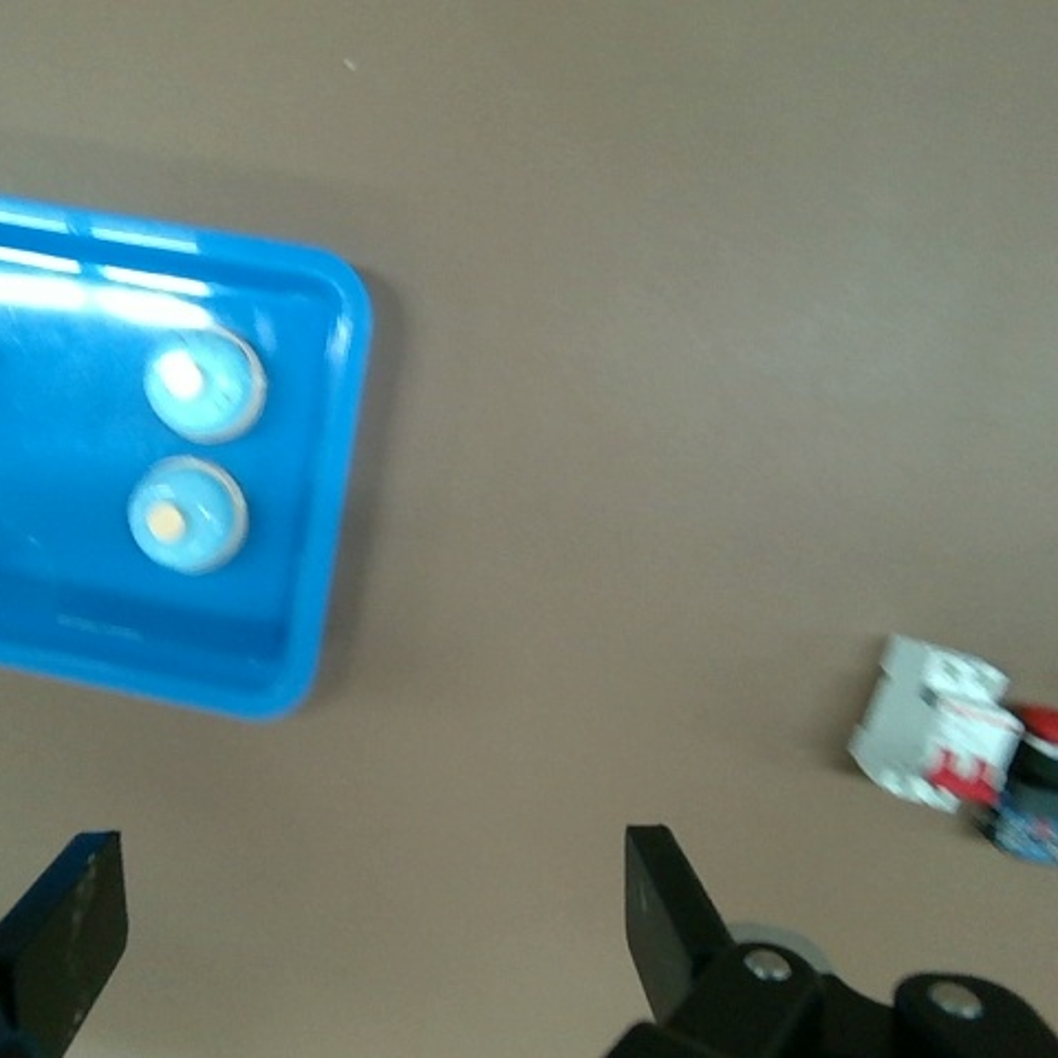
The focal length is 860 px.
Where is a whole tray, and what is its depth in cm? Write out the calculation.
Location: (298, 662)
Edge pixels: (23, 668), (98, 211)
Size in the image = √((98 - 23)² + (668 - 211)²) = 463 px
Physical size ≈ 26.0 cm
Depth = focal length × physical size / size in the image = 860 × 26.0 / 463 = 48.3 cm
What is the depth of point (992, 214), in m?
0.435
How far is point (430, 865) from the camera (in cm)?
51.7
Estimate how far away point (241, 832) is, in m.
0.528
